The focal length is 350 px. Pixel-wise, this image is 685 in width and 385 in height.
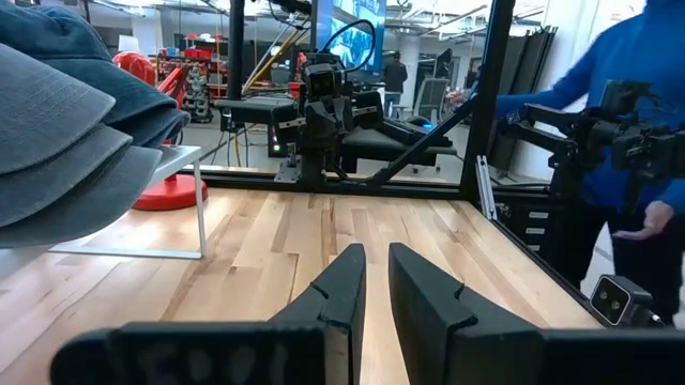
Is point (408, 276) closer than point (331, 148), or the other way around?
point (408, 276)

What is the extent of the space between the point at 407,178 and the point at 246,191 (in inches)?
15.07

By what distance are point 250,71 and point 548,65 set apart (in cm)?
323.4

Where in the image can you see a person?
(642, 107)

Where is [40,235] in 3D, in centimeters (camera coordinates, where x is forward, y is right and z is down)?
(20.8, -18.6, 2.4)

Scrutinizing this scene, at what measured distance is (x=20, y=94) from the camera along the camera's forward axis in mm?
197

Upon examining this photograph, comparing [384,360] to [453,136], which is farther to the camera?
[453,136]

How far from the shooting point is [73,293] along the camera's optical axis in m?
0.39

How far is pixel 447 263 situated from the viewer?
1.674 ft

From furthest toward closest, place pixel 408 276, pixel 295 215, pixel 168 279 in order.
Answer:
pixel 295 215 > pixel 168 279 > pixel 408 276

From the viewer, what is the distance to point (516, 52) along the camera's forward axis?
137.47 inches

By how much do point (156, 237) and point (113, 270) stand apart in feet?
0.31

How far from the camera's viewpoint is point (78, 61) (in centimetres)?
32.4

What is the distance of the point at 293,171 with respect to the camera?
81.4 cm

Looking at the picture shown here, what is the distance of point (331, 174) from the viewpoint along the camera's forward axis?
0.82 meters

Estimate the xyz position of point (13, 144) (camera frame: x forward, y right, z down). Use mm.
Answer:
(185, -179, -28)

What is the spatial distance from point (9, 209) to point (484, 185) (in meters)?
0.74

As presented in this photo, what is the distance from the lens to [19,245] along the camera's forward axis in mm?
199
